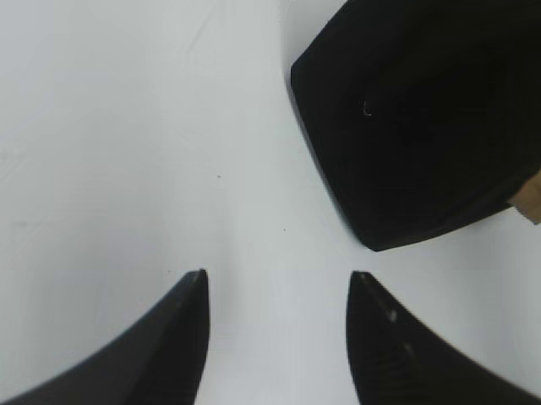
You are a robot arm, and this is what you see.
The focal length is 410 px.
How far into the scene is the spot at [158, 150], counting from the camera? 26.9 centimeters
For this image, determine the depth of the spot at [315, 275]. 26.5 centimeters
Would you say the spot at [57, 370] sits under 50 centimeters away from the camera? yep
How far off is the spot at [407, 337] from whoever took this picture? 8.4 centimeters
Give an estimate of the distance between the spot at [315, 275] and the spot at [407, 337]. 18.2 centimeters
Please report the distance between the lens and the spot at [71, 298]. 24.0 centimeters
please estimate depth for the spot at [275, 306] 25.6 centimeters
